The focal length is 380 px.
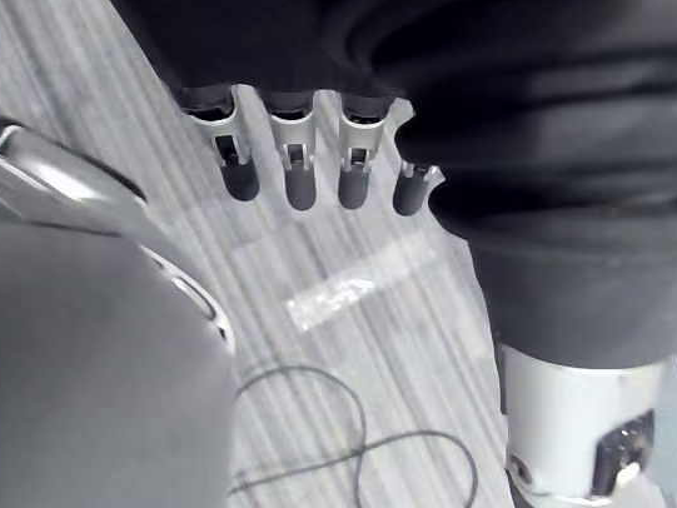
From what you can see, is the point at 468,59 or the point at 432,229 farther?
the point at 432,229

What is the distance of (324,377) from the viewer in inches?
19.57

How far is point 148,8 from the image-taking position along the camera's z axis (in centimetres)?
7.6

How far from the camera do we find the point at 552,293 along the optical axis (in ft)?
0.203

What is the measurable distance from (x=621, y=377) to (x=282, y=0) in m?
0.097

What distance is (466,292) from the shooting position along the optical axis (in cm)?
54.7

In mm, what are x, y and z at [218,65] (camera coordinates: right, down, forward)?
(-28, -45, 91)

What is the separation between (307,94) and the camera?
0.454 feet

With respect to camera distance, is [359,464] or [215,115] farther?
[359,464]

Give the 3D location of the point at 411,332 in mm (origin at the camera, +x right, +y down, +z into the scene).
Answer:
(104, 112, 526)

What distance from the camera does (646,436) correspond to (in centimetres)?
9.3

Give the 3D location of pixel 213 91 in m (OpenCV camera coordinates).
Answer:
(-0.039, -0.050, 0.118)

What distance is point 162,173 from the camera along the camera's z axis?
0.461m

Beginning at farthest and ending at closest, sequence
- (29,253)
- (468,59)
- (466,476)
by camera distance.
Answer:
(466,476) → (29,253) → (468,59)

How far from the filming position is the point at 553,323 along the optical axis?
0.066 metres

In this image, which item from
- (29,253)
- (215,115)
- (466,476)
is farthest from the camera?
(466,476)

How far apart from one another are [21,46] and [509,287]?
1.952ft

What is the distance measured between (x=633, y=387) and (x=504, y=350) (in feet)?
0.097

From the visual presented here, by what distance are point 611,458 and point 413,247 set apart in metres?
0.448

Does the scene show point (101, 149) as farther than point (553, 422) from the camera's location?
Yes

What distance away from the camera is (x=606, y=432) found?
0.090 meters

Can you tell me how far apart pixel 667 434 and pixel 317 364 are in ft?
1.796

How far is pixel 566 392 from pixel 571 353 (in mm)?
15
